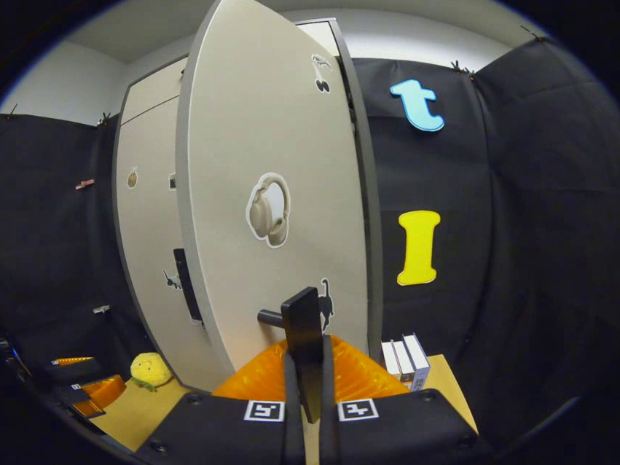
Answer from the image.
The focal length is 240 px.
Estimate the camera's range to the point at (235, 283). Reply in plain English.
Its depth is about 12.1cm.

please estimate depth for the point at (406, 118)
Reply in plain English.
Roughly 60.3cm.

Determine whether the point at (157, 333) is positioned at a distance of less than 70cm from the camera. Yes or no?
Yes.

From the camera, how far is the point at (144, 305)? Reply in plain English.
I'd estimate 38.1cm.

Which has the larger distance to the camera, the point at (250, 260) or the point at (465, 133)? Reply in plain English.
I'd go with the point at (465, 133).

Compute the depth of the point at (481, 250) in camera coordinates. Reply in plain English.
64.3cm or so.

